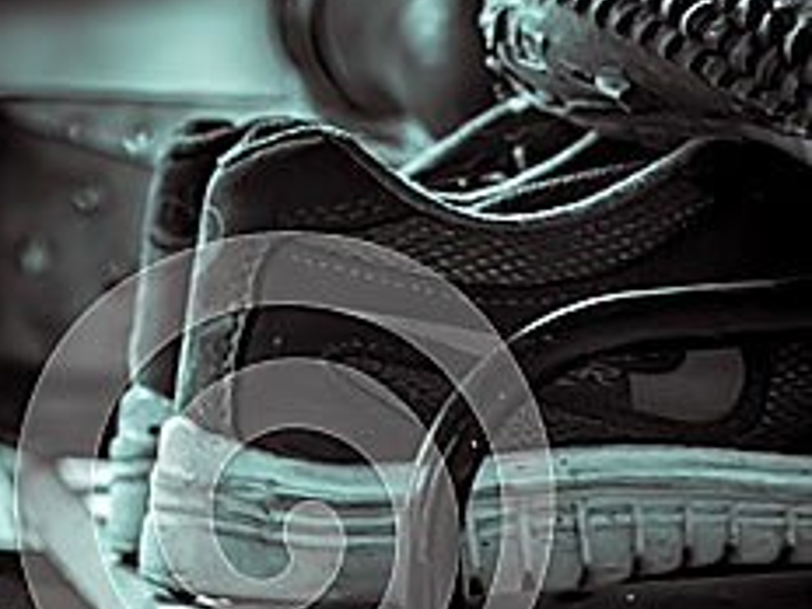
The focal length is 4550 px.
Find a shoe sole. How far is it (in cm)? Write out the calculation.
Pixel: (131, 467)
Opposite edges: (117, 554), (145, 390)
Size in the image = sqrt((145 - 117)^2 + (554 - 390)^2) = 166 px
Real size ≈ 3.5 cm
Depth = focal length * real size / size in the image = 4550 * 3.5 / 166 = 95.9 cm
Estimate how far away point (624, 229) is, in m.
0.89
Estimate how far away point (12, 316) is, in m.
1.19
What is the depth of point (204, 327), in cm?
87.7
